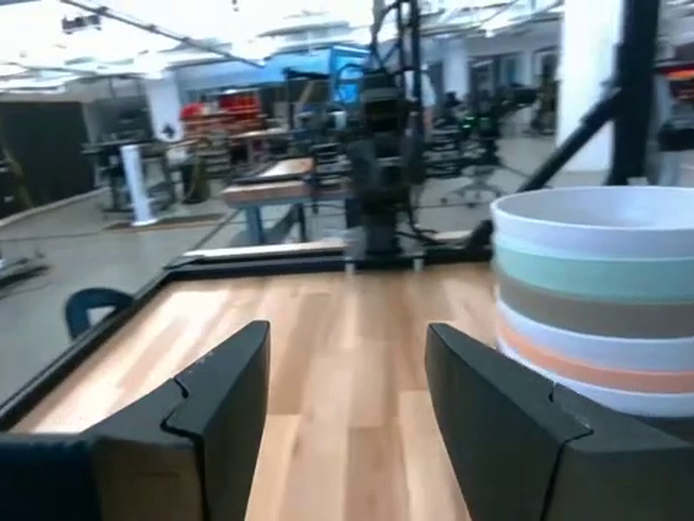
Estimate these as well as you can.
[request] How far must the end effector move forward until its tips are level with the white bowl seen at (597,233) (cm)?
[reply] 13.1 cm.
[request] Estimate how far the white bowl seen at (597,233) sits to the left or right of the gripper tips. In cm, please.
[reply] Right 13.3 cm.
